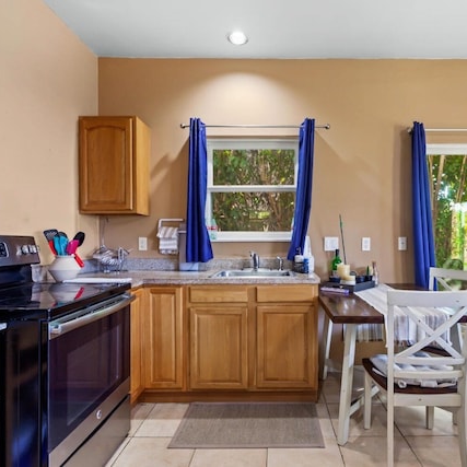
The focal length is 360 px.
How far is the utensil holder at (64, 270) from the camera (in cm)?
221.9
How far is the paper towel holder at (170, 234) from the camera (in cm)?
296.8
